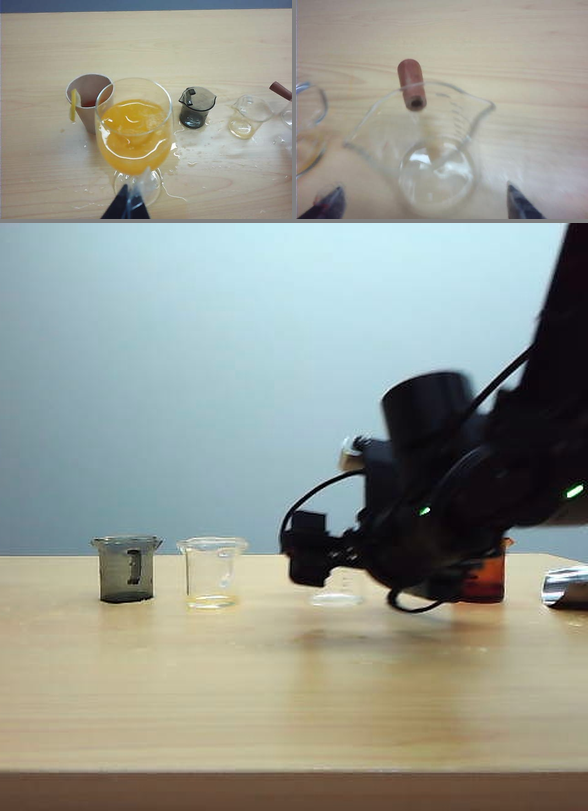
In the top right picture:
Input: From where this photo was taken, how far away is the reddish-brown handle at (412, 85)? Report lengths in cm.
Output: Estimated at 14 cm.
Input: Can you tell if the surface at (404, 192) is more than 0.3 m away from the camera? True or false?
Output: false
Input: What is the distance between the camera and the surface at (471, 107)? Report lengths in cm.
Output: Close to 18 cm.
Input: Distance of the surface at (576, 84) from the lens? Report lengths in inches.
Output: Maybe 7 in.
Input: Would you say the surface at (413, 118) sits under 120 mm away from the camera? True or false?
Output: false
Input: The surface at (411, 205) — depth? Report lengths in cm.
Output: It's about 13 cm away.
